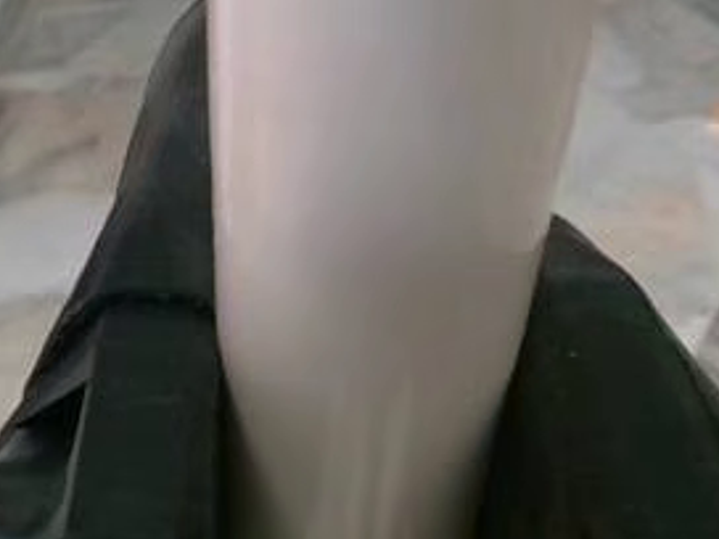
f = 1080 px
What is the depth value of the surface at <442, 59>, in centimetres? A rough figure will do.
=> approximately 6 centimetres
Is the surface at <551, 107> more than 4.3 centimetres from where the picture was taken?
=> yes
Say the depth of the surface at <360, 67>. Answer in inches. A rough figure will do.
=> approximately 2 inches
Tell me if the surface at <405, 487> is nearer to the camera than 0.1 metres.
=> yes
